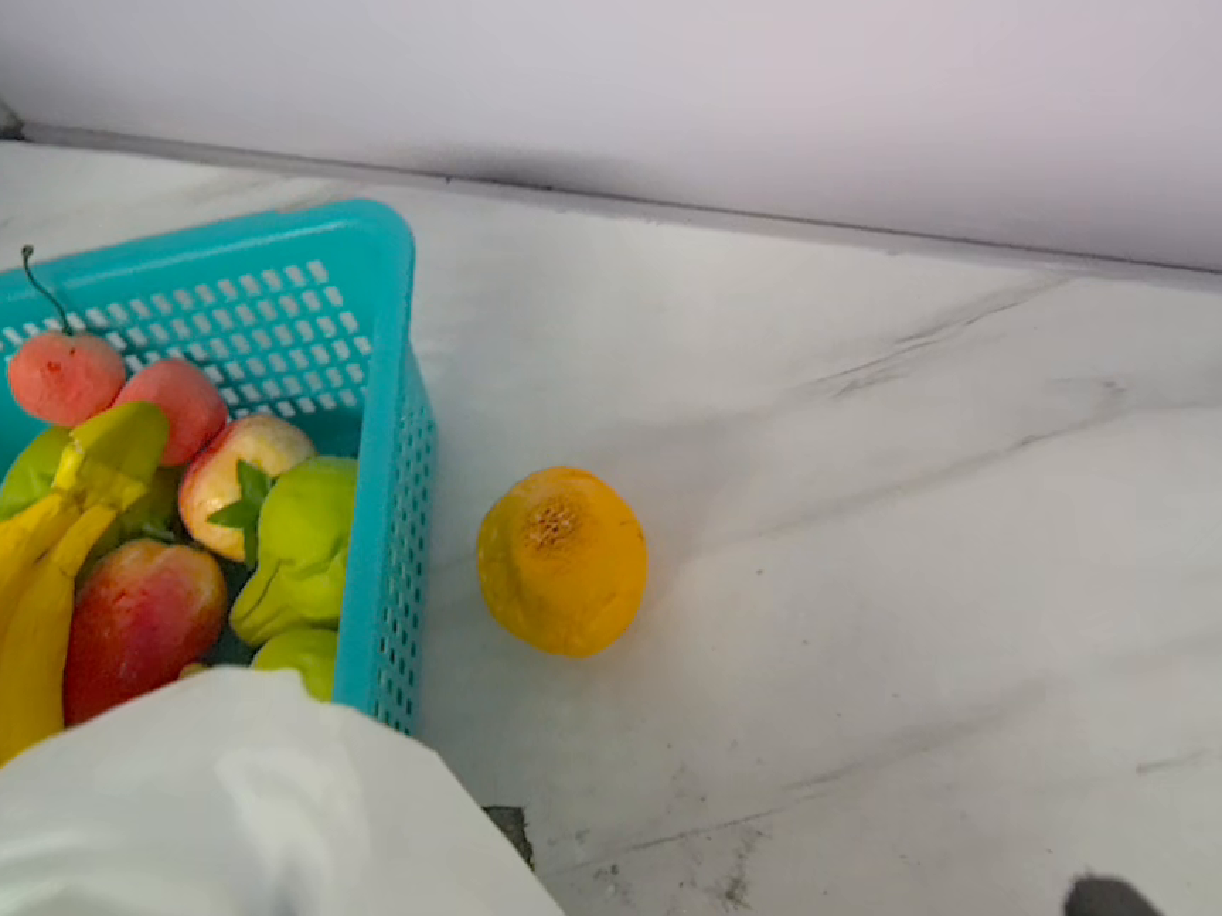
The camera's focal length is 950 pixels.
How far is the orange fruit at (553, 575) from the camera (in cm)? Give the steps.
Real size: about 6.3 cm
Edge pixels: (514, 634), (611, 488)
Apparent size = sqrt((611 - 514)^2 + (634 - 488)^2) = 175 px
Depth = focal length * real size / apparent size = 950 * 6.3 / 175 = 34.2 cm
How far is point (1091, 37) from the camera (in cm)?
34.3
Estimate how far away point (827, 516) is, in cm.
38.6
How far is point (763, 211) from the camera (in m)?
0.48
